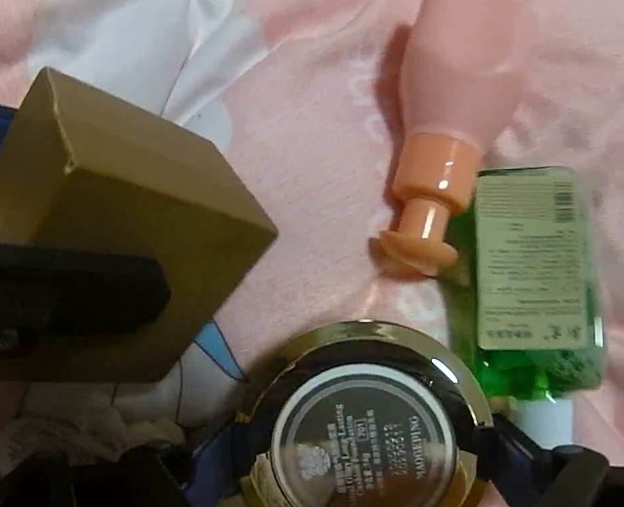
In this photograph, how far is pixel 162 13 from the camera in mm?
163

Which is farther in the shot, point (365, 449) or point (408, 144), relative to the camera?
point (408, 144)

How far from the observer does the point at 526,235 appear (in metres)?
0.159

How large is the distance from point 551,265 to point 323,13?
5.17 inches

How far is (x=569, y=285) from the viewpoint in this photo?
0.150 meters

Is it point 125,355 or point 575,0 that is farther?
point 575,0

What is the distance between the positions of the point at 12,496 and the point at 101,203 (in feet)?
0.173

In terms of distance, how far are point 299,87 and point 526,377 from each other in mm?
127

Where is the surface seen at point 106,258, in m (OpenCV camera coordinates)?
(-0.037, 0.000, 0.084)

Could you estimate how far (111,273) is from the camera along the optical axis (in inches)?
3.28

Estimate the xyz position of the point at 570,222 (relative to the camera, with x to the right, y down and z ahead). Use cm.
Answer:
(8.7, -1.2, 15.5)

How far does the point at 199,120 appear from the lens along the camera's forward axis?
16.6cm

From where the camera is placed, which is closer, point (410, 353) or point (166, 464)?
point (166, 464)

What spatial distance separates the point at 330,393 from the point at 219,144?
9.1 centimetres

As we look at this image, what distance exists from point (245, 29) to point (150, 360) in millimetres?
129

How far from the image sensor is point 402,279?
176 millimetres

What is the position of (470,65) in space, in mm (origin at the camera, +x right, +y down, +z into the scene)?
(51, -64, 153)

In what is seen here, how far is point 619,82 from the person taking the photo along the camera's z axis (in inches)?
6.98

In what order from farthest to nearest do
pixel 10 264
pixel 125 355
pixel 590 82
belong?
1. pixel 590 82
2. pixel 125 355
3. pixel 10 264

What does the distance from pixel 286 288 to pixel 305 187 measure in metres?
0.034

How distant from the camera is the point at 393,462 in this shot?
112mm

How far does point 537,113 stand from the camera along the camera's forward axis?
18.2 centimetres

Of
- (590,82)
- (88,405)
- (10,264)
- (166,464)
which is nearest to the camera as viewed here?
(10,264)
